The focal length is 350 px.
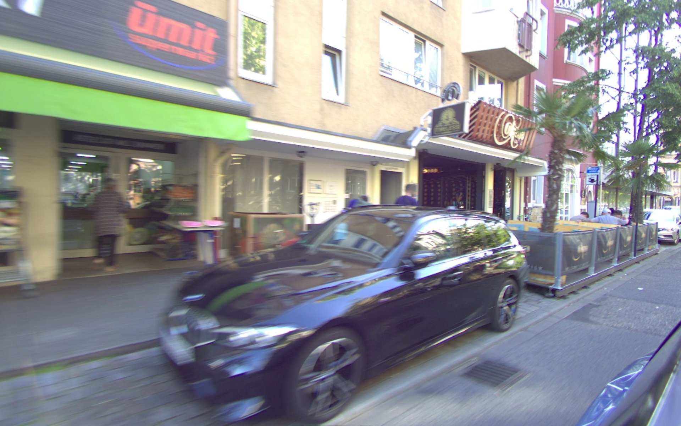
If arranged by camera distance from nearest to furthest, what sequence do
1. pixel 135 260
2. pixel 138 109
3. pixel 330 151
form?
pixel 138 109, pixel 135 260, pixel 330 151

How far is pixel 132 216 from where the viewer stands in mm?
7597

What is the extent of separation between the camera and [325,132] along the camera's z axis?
7.08m

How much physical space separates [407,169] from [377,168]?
149cm

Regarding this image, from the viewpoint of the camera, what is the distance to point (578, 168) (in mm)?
20597

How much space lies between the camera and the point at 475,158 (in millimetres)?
13433

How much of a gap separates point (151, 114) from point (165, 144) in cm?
437

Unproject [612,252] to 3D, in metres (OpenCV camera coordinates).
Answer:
(6.19, 0.93, 7.88)

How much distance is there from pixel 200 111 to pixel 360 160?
5.68m

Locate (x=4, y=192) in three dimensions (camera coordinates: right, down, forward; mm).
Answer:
(-4620, -220, 4910)

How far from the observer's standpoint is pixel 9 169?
5111 mm

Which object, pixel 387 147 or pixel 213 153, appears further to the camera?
pixel 387 147

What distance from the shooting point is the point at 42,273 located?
5.25 meters

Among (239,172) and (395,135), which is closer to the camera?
(239,172)

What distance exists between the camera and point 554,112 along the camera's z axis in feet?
20.5

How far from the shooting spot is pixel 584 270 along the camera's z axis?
714 centimetres

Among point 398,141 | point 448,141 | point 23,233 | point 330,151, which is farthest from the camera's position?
point 448,141

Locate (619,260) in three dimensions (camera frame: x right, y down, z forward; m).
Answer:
(6.76, 1.18, 8.39)

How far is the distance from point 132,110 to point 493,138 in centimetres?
1055

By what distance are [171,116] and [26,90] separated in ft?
4.25

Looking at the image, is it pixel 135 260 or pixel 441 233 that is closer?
pixel 441 233

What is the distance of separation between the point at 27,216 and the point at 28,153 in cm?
89

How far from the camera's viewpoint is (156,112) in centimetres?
407
